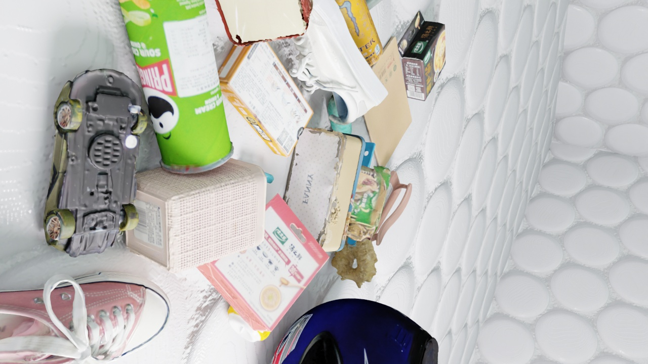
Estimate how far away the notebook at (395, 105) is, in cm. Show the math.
Edge pixels: (395, 37), (379, 165)
Real size ~ 23.9 cm
Apparent size = sqrt((395 - 379)**2 + (165 - 37)**2) = 129 px
Focal length ~ 460 px
Depth = focal length * real size / apparent size = 460 * 23.9 / 129 = 85.2 cm
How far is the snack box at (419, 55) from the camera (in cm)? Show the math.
Edge pixels: (444, 24), (407, 95)
Real size ~ 15.6 cm
Apparent size = sqrt((444 - 407)**2 + (95 - 24)**2) = 80 px
Depth = focal length * real size / apparent size = 460 * 15.6 / 80 = 89.7 cm
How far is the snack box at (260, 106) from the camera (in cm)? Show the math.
Edge pixels: (230, 50), (299, 133)
Real size ~ 13.0 cm
Apparent size = sqrt((299 - 230)**2 + (133 - 50)**2) = 108 px
Depth = focal length * real size / apparent size = 460 * 13.0 / 108 = 55.4 cm
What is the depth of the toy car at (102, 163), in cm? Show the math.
Edge pixels: (103, 69), (87, 254)
Real size ~ 15.4 cm
Apparent size = sqrt((103 - 87)**2 + (254 - 69)**2) = 186 px
Depth = focal length * real size / apparent size = 460 * 15.4 / 186 = 38.1 cm
